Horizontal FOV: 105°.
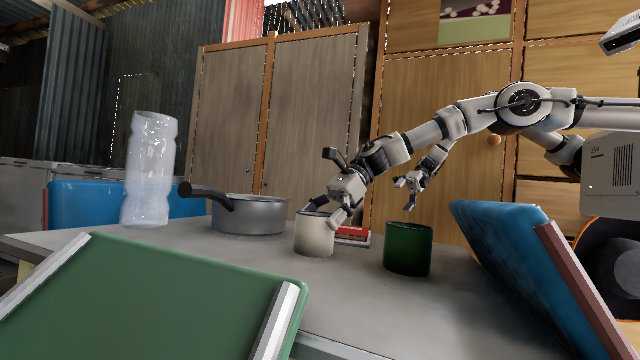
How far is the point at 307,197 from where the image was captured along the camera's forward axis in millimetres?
1465

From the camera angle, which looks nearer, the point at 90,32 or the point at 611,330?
the point at 611,330

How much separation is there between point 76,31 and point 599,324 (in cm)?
449.8

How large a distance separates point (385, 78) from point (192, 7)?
257.2 centimetres

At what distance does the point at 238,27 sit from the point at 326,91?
1.22 m

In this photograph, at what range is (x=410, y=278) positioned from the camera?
412mm

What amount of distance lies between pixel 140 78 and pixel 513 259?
148.62 inches

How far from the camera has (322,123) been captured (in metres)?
1.46

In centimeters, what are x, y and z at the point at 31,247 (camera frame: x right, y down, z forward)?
(-46.4, 10.9, 40.1)

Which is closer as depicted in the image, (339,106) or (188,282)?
(188,282)

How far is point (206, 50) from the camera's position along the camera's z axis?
1.81m

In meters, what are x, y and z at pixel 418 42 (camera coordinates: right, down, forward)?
(0.508, -0.709, 1.284)

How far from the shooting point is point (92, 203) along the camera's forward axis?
2.071ft

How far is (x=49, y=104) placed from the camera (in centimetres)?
274.4

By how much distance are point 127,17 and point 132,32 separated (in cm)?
22.2

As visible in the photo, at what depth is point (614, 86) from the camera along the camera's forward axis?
1.01 metres

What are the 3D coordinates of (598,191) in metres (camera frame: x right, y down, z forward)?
(0.803, 0.033, 0.718)

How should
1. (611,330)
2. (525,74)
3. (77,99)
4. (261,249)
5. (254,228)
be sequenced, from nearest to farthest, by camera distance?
(611,330), (261,249), (254,228), (525,74), (77,99)

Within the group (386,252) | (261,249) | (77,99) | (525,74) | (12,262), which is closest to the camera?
(386,252)

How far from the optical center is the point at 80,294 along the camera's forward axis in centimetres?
28.3

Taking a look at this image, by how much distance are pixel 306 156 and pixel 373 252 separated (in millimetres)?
986

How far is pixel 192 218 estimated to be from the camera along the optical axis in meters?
0.79
